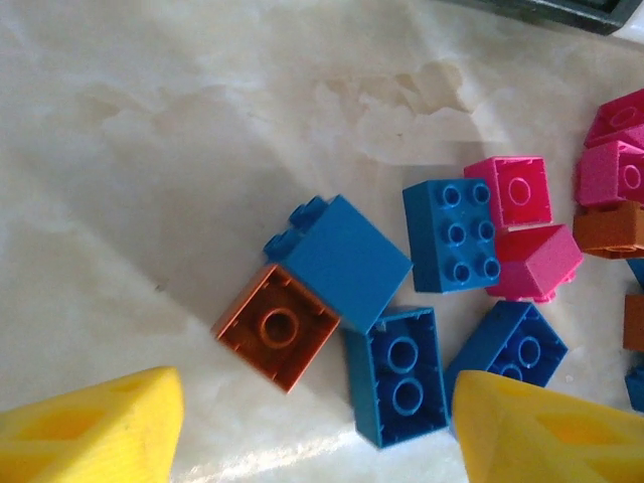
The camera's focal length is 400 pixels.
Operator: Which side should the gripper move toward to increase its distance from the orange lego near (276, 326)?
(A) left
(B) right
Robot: B
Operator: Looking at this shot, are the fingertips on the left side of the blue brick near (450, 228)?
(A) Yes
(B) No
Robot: A
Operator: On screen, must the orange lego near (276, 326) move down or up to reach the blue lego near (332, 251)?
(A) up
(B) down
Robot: A
